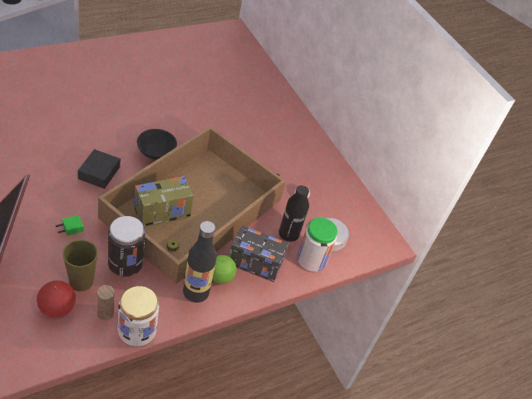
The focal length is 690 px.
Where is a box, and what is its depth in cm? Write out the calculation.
Location: (258, 253)
Edges: (232, 243), (281, 263)
Size in the image = sqrt((281 - 232)^2 + (263 - 243)^2) = 53 px
Physical size ≈ 12.1 cm
Depth = focal length * physical size / size in the image = 690 * 12.1 / 53 = 157.5 cm
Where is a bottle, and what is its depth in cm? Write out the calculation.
Location: (294, 214)
Edges: (285, 210), (305, 216)
Size in the image = sqrt((305 - 285)^2 + (216 - 210)^2) = 21 px
Physical size ≈ 4.9 cm
Depth = focal length * physical size / size in the image = 690 * 4.9 / 21 = 161.0 cm
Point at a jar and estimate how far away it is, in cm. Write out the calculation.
Location: (317, 244)
Edges: (307, 269), (327, 218)
Size in the image = sqrt((327 - 307)^2 + (269 - 218)^2) = 55 px
Physical size ≈ 13.5 cm
Depth = focal length * physical size / size in the image = 690 * 13.5 / 55 = 169.4 cm
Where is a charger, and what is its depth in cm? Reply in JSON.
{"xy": [71, 225], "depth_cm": 158.5}
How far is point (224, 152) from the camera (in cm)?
181.9
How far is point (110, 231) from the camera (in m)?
1.462
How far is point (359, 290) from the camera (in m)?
2.030
